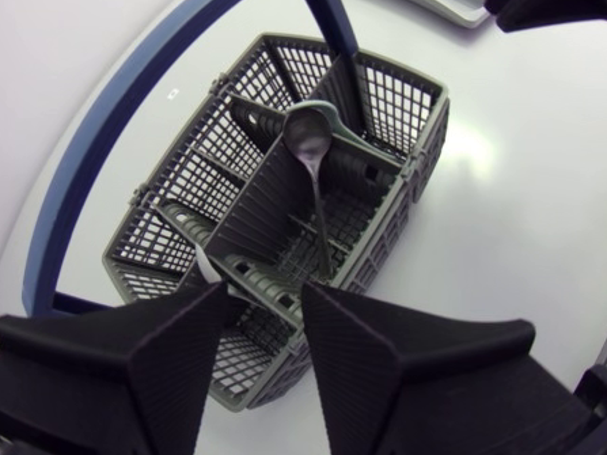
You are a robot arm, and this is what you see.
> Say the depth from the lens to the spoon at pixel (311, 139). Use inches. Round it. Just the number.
7
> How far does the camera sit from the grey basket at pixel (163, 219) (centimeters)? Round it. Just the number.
21
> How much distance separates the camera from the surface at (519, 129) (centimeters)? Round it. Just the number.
24
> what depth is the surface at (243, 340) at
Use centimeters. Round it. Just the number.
25
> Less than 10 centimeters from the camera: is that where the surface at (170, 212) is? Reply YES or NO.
NO
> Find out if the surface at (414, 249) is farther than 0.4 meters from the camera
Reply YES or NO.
NO
